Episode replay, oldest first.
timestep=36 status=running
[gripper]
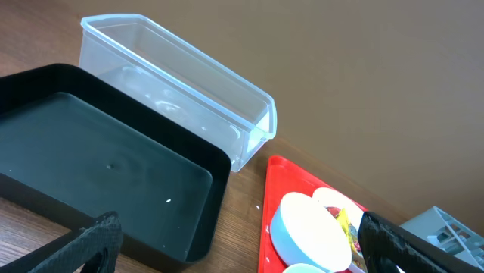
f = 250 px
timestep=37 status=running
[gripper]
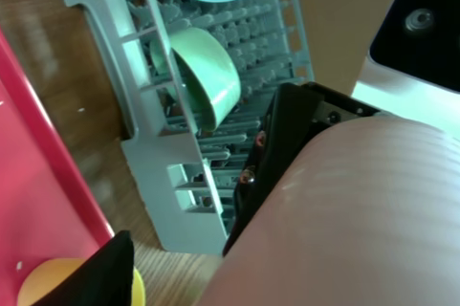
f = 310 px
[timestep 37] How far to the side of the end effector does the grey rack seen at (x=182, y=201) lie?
22 millimetres to the left
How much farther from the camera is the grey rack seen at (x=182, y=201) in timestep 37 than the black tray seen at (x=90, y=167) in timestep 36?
80 millimetres
